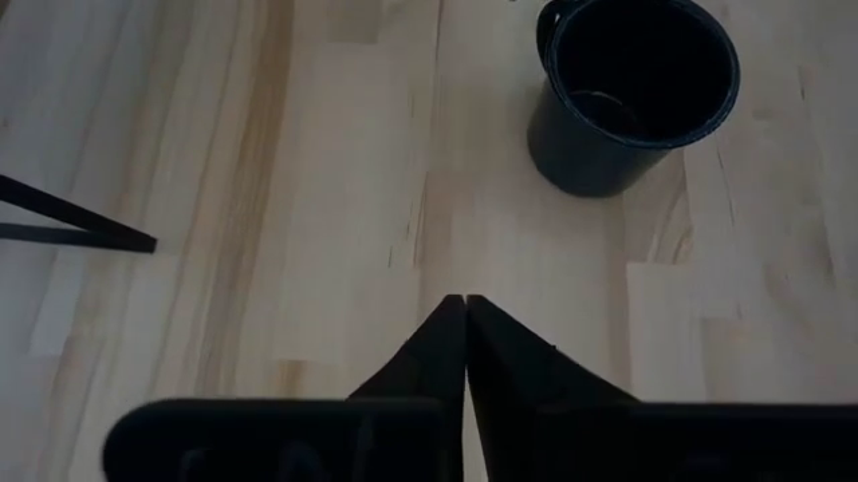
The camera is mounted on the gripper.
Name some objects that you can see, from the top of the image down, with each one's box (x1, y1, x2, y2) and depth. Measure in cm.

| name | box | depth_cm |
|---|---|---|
| dark blue mug | [528, 0, 740, 197] | 29.6 |
| black metal bar | [0, 175, 157, 253] | 24.7 |

